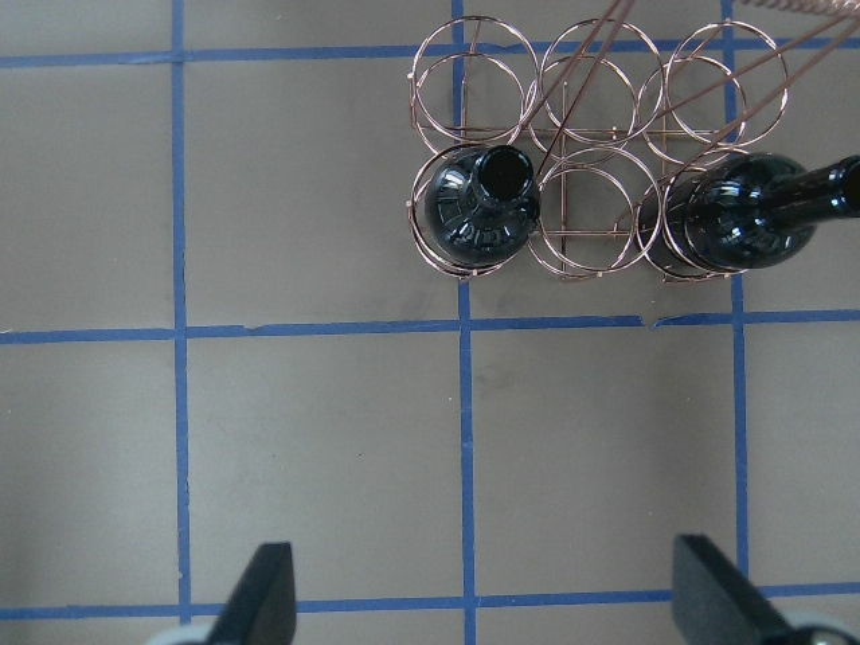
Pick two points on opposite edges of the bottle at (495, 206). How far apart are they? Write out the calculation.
Physical span ≈ 6.8 cm
Edges: (425, 206), (538, 206)
Span in the image = 538 - 425 = 113 px
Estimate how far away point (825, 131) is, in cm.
54.0
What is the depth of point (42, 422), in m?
0.531
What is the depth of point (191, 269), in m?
0.533
